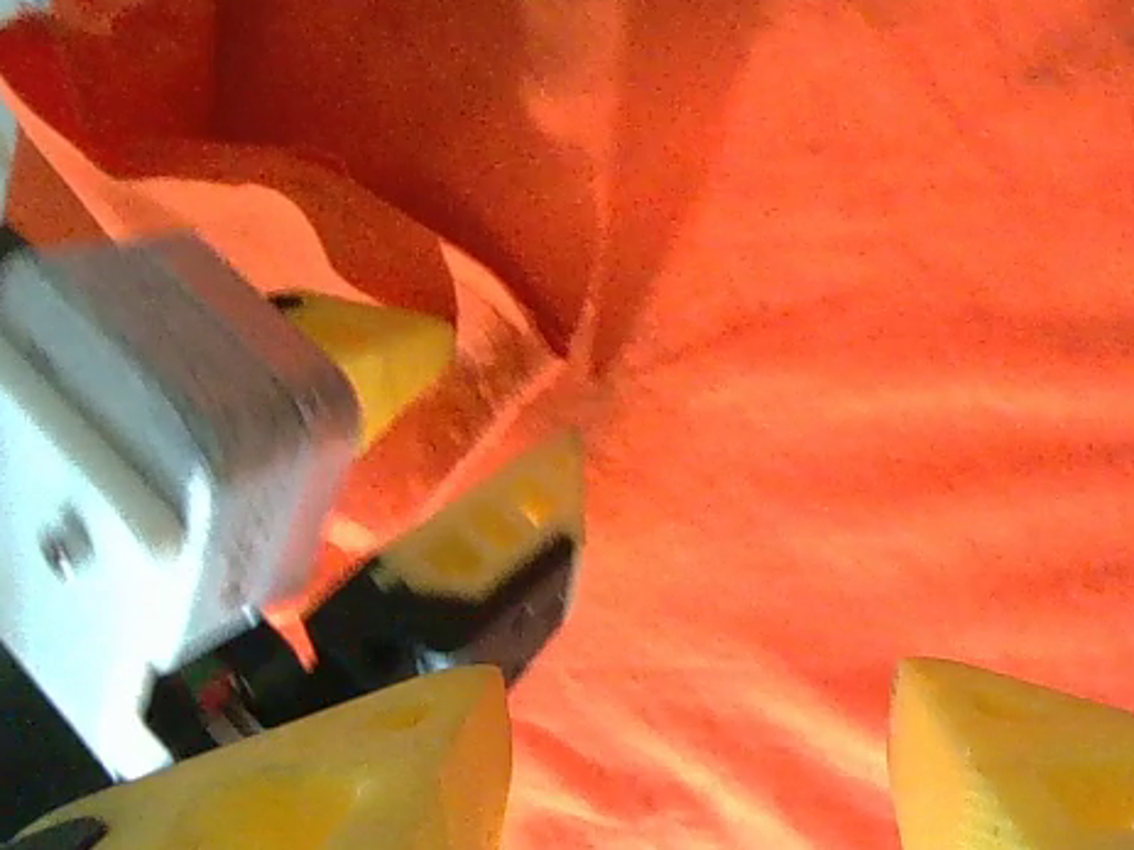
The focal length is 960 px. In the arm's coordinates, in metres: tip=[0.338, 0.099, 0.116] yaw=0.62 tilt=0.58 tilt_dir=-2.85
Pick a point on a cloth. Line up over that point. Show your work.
Cloth: at (944, 148)
Where the gripper would land: (984, 412)
Error right in the picture ≈ -0.009 m
Error up in the picture ≈ 0.048 m
Picture right, in the arm's axes = (cos(yaw), sin(yaw)) = (cos(0.62), sin(0.62)) = (0.814, 0.581)
Picture up, in the arm's axes = (-sin(yaw), cos(yaw)) = (-0.581, 0.814)
Move = error right × picture right + error up × picture up = -0.009 × (0.814, 0.581) + 0.048 × (-0.581, 0.814) = (-0.035, 0.034) m
Goal = tip + move = (0.338, 0.099) + (-0.035, 0.034) = (0.303, 0.133) m
Length of the move = √((-0.035)² + 0.034²) = 0.049 m
Lined up before moving (within 0.02 m)? 0.049 ≥ 0.02, so no
